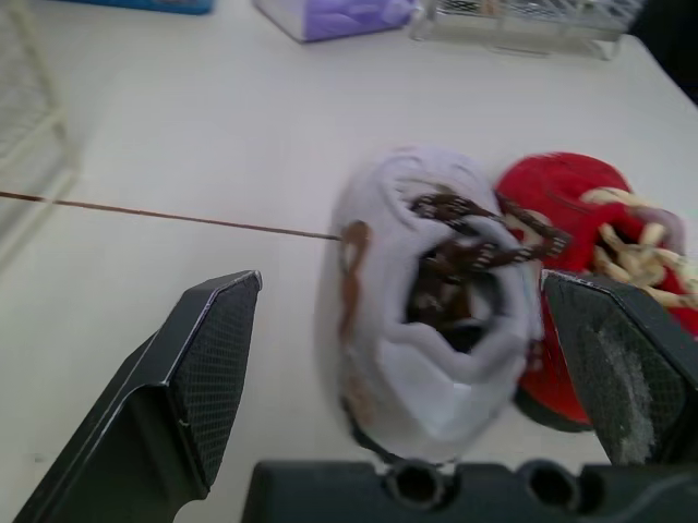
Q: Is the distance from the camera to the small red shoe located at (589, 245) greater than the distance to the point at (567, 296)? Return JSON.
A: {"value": true}
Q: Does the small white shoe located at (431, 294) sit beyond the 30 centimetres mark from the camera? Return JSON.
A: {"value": false}
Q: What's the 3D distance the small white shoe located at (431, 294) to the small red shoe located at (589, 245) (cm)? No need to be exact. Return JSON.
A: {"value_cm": 6}
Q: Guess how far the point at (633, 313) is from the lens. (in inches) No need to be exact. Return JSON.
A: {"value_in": 3}
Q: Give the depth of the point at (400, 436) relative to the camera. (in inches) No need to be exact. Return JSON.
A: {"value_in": 5}
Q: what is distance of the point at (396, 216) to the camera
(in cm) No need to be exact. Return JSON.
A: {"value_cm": 16}
